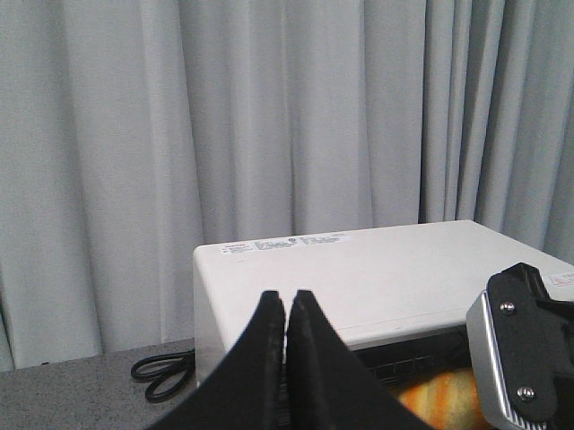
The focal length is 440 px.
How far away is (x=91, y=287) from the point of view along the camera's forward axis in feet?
1.992

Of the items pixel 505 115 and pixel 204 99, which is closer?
pixel 204 99

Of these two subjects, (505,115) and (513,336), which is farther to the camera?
(505,115)

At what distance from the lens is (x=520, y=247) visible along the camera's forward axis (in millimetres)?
489

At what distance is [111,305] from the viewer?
0.633 metres

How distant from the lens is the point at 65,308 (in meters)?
0.590

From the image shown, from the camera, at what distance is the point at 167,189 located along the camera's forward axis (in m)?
0.583

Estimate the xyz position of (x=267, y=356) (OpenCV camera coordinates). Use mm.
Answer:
(-4, 28, 79)

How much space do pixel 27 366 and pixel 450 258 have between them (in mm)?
558

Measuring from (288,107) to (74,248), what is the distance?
1.158 ft

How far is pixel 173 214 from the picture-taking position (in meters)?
0.597

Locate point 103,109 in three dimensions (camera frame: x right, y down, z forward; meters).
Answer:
(-0.232, -0.110, 0.562)

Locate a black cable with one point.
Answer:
[162, 376]

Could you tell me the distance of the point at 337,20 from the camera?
0.625 m

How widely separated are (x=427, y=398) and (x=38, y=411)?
1.437 ft

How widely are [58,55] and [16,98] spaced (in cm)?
7.1

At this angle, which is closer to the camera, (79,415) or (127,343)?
(79,415)

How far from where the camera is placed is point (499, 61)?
0.786 meters
